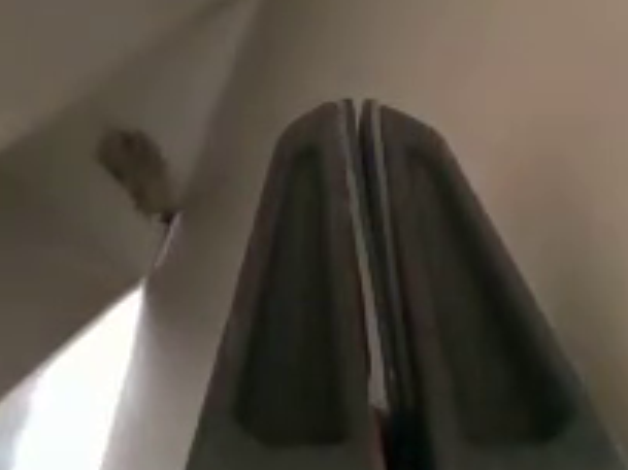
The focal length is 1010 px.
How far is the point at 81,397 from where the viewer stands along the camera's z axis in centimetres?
76.4

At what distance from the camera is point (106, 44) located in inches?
17.44

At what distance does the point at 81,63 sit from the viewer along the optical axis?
0.431 metres

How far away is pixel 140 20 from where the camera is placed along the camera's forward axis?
46.1 centimetres
